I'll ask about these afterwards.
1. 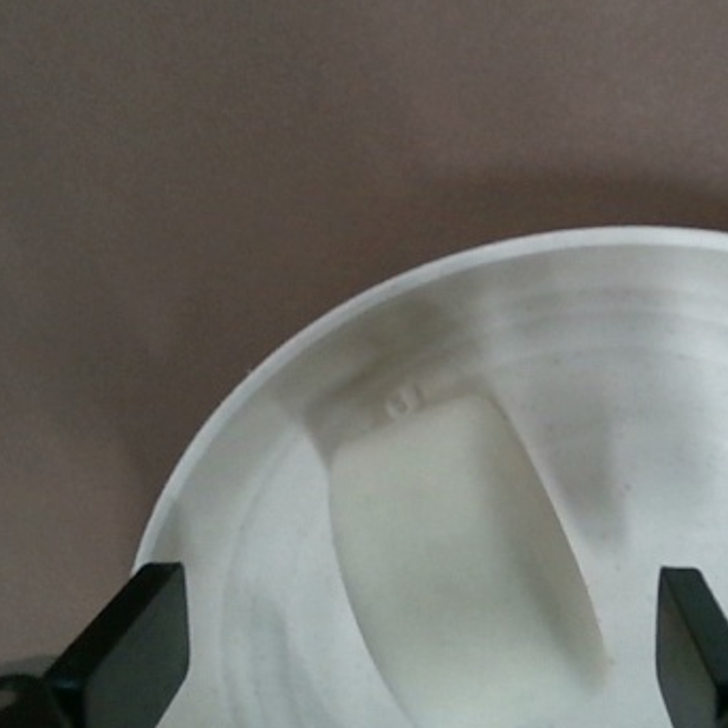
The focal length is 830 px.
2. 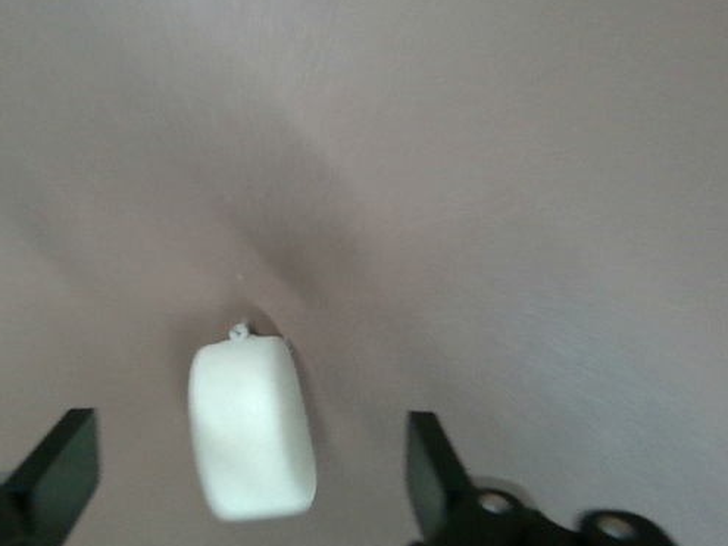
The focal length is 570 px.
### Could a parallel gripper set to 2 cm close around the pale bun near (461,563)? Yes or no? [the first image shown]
no

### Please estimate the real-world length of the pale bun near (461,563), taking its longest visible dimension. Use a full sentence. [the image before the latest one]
The actual length of the pale bun near (461,563) is close to 6.2 cm.

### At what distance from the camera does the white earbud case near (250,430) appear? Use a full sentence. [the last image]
Looking through the camera, the white earbud case near (250,430) is about 19.7 cm away.

